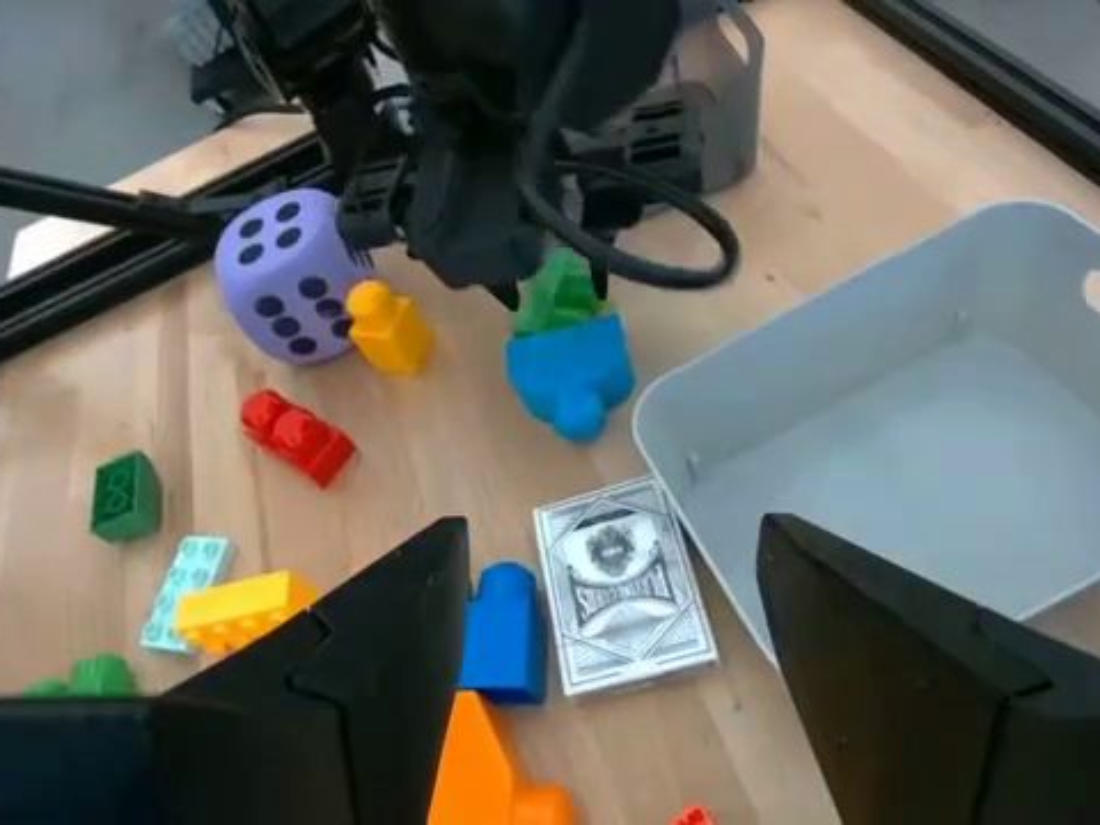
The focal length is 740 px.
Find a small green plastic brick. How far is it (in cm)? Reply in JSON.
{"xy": [127, 480], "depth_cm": 44.4}
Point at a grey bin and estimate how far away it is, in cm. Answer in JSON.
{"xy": [940, 413], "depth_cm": 34.0}
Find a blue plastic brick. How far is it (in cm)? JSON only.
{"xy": [569, 367], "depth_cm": 38.1}
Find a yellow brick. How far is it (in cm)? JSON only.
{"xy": [228, 615], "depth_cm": 36.2}
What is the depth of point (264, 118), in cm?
67.2
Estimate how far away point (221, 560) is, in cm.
41.0
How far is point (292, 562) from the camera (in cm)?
40.7
